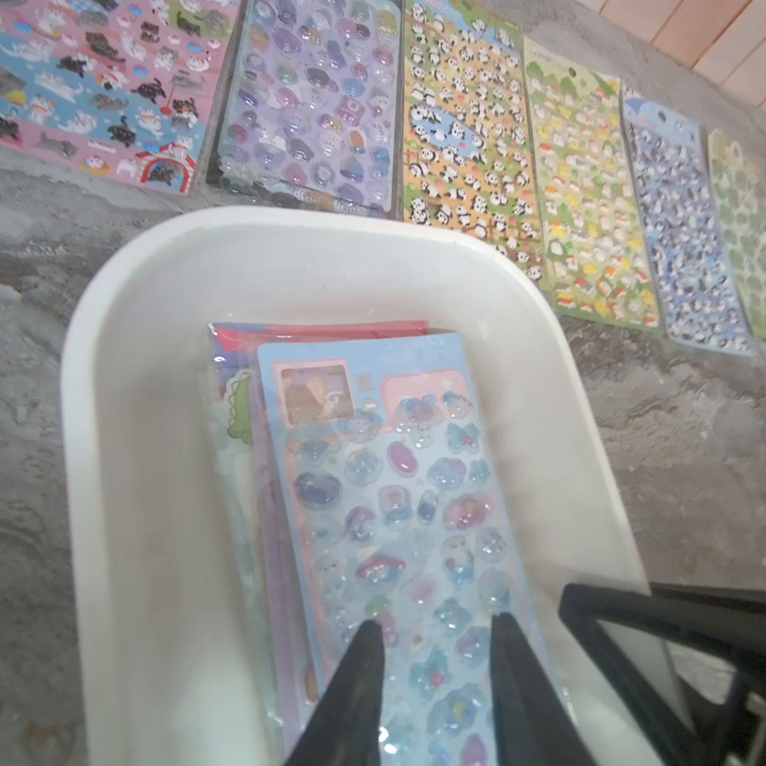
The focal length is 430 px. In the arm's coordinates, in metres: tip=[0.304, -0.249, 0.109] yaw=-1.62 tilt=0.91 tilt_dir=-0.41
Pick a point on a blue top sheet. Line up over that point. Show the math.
Blue top sheet: pixel (400, 504)
Going straight down, the gripper lands at: (346, 602)
Offset right in the image ≈ 0.010 m
Offset up in the image ≈ 0.033 m
Image right, in the arm's axes = (cos(yaw), sin(yaw)) = (cos(-1.62), sin(-1.62)) = (-0.049, -0.999)
Image up, in the arm's axes = (-sin(yaw), cos(yaw)) = (0.999, -0.049)
Move = offset right × image right + offset up × image up = 0.010 × (-0.049, -0.999) + 0.033 × (0.999, -0.049) = (0.032, -0.012) m
New position = tip + move = (0.304, -0.249) + (0.032, -0.012) = (0.336, -0.261) m
Length of the move = √(0.032² + (-0.012)²) = 0.034 m
Lined up before the move (within 0.02 m)? 0.034 ≥ 0.02, so no
